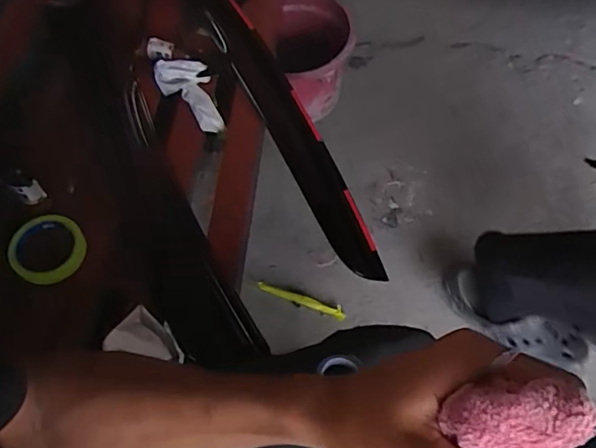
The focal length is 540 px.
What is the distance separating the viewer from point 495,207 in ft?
5.520

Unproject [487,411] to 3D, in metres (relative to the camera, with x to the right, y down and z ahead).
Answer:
(0.076, 0.075, 0.216)

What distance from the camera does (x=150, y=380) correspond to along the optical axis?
1.181 ft

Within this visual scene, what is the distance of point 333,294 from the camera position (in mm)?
1242

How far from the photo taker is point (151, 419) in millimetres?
349

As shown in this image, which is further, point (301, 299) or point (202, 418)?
point (301, 299)

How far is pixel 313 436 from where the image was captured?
0.279 meters

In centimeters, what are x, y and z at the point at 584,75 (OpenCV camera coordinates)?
(90.1, -46.5, 170.0)

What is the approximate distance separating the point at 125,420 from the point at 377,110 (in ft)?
5.182

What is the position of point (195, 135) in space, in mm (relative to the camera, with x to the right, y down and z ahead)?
(-253, -219, 1340)

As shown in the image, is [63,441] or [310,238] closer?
[63,441]

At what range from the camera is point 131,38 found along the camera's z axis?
3.164 feet

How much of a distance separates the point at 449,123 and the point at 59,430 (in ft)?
5.157

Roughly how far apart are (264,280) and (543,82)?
1.140 metres

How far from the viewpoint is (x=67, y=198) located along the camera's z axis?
79.9 cm

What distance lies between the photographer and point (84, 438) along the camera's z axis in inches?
14.68

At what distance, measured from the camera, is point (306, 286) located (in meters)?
1.261

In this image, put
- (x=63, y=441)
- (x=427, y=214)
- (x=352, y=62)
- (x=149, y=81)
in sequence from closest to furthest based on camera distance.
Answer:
(x=63, y=441) → (x=149, y=81) → (x=427, y=214) → (x=352, y=62)

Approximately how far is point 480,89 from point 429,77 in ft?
0.649

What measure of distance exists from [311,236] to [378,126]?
0.687 m

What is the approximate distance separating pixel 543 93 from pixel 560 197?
14.14 inches

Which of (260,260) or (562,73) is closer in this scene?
(260,260)

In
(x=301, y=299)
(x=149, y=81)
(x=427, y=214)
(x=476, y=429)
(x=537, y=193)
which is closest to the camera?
(x=476, y=429)
